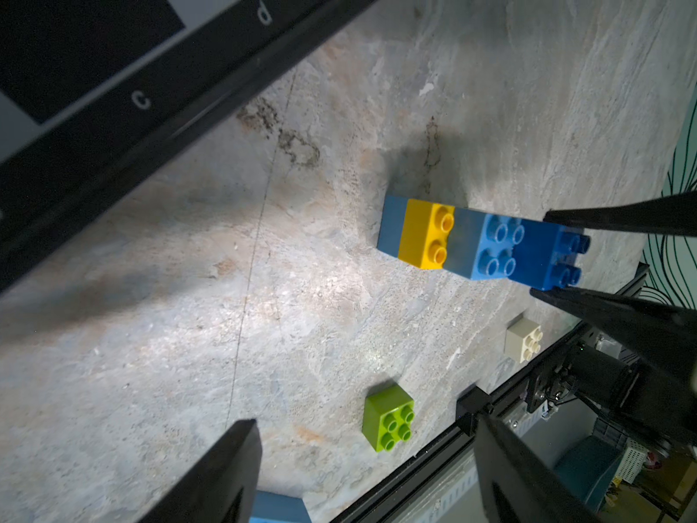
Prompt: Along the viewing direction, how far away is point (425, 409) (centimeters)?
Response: 25.9 centimeters

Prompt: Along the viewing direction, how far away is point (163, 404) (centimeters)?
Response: 14.1 centimeters

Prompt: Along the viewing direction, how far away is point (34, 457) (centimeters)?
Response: 12.1 centimeters

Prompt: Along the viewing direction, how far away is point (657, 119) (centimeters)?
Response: 35.2 centimeters

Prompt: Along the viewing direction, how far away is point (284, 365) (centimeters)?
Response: 16.9 centimeters

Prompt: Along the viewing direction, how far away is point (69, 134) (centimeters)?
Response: 7.2 centimeters

